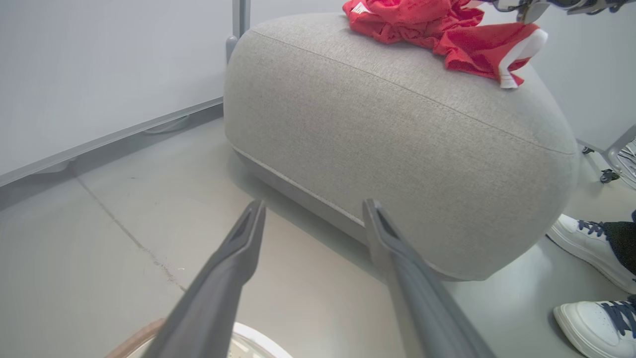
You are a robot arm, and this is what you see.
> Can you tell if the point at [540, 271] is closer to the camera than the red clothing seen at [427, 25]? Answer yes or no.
No
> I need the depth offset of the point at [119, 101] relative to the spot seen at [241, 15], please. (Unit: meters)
Roughly -0.148 m
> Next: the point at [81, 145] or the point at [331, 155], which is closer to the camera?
The point at [331, 155]
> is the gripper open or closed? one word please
open
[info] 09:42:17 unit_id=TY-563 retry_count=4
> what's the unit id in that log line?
it's TY-563
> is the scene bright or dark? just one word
bright
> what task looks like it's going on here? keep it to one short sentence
it looks like the robot is handling a piece of fabric on a padded seat.
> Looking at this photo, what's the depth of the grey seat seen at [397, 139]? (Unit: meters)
Roughly 0.300 m
